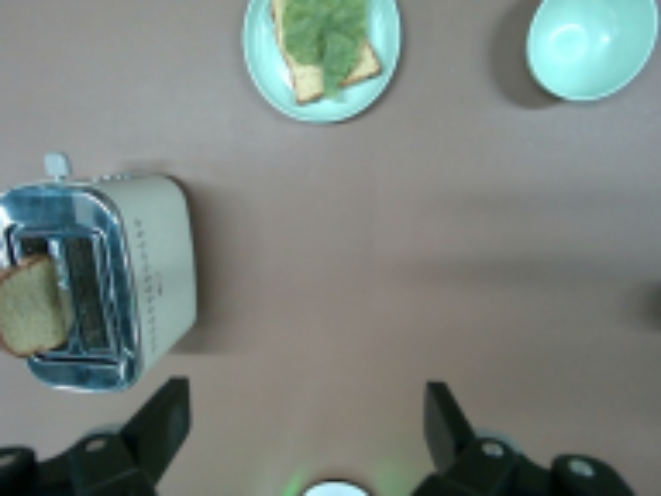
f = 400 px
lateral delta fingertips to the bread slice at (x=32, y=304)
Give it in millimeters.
320 mm to the left
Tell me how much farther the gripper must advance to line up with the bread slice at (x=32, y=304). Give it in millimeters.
roughly 269 mm
